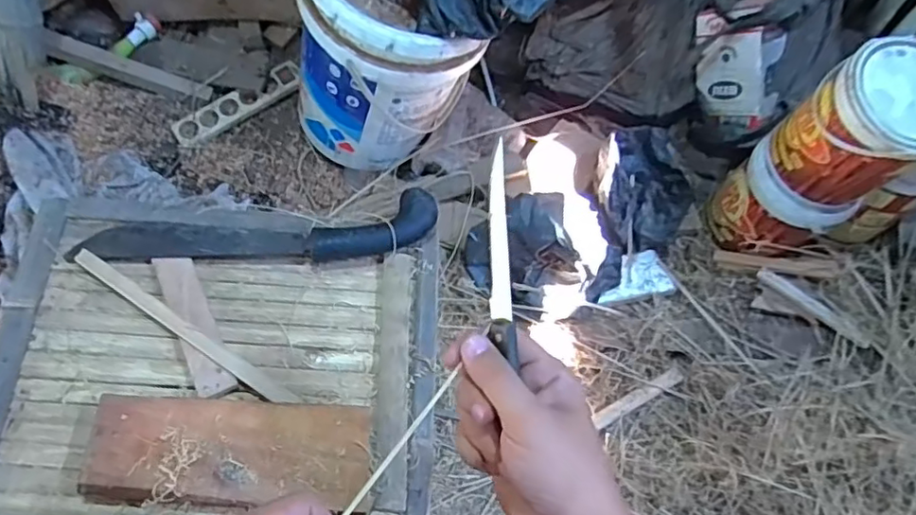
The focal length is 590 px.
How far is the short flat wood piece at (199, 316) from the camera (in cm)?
55.3
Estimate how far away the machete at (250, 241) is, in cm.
59.2
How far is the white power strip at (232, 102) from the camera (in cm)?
113.9
